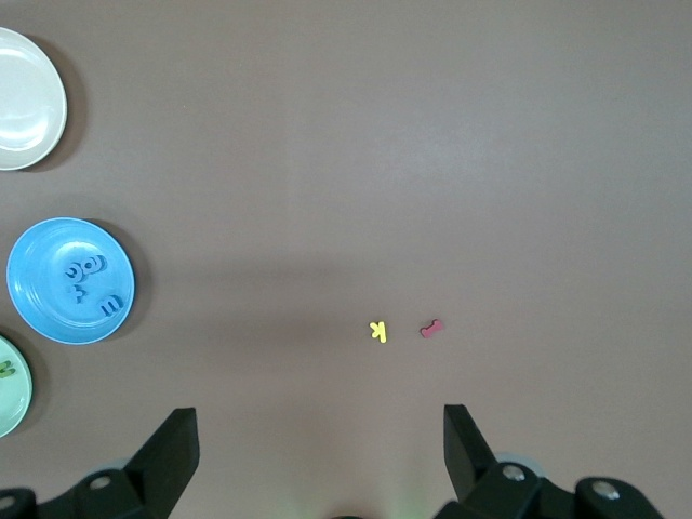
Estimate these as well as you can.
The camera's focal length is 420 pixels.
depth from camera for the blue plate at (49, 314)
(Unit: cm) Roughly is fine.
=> 66
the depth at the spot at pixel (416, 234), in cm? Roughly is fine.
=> 63
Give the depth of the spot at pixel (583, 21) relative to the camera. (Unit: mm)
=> 577
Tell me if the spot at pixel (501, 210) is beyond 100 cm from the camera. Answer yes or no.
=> No.
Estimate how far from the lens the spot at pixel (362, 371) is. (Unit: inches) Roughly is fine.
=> 26
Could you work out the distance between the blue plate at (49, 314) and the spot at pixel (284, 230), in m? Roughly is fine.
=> 0.40
